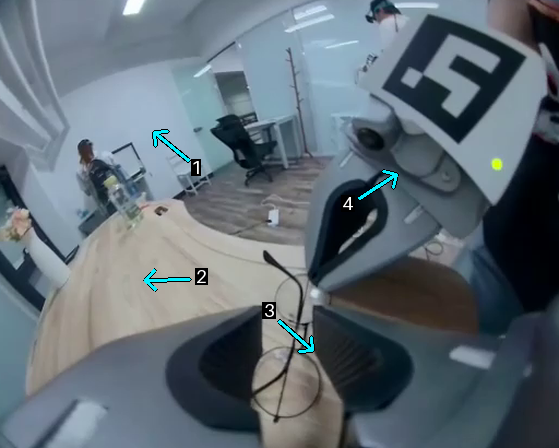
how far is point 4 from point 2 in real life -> Close to 34.8 cm.
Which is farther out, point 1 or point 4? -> Point 1 is more distant.
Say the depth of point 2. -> About 22.8 cm from the camera.
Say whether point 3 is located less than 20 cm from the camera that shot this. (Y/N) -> Y
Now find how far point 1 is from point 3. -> Roughly 402.9 cm.
